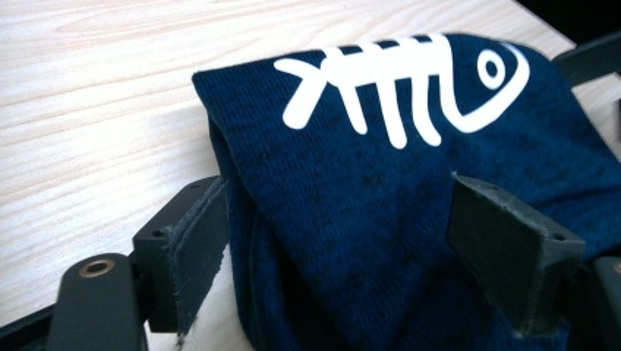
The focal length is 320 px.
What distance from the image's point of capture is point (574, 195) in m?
0.150

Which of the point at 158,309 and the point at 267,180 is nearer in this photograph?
the point at 158,309

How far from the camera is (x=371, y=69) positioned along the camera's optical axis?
144 millimetres

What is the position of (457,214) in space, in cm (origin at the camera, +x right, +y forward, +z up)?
(4.3, 9.2, -1.1)

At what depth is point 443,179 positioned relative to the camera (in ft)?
0.455

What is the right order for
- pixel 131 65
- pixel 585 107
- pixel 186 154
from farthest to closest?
pixel 585 107 → pixel 131 65 → pixel 186 154

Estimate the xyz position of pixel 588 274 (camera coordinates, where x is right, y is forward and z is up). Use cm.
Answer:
(5.4, 6.2, -1.9)

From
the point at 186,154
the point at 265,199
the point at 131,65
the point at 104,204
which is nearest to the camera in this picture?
the point at 265,199

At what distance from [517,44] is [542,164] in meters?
0.078

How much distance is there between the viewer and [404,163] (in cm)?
13.8

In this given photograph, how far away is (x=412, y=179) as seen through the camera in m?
0.135

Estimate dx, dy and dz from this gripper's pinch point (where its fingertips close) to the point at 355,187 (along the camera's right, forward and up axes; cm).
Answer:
(0.7, 0.7, 0.3)

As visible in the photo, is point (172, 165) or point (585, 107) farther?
point (585, 107)

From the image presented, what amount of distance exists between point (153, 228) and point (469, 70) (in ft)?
0.533

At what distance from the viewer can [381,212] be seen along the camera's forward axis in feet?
0.396

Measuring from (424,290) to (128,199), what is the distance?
12.7 centimetres

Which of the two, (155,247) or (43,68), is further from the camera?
(43,68)

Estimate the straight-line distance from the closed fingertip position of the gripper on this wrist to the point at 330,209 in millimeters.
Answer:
5

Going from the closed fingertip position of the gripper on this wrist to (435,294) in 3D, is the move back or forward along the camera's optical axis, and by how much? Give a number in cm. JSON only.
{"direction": "back", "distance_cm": 2.1}

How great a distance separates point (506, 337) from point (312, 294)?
5.4cm

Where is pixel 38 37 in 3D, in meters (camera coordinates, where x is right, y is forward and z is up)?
(-0.155, 0.180, 0.079)

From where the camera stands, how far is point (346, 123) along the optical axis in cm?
13.1

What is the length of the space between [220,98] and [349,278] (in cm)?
8.2

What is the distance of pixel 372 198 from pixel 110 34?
18.8 centimetres

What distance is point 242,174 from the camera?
112 mm

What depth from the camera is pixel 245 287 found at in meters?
0.124

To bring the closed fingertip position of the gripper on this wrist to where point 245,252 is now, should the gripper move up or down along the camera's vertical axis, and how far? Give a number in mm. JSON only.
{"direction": "down", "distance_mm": 19}
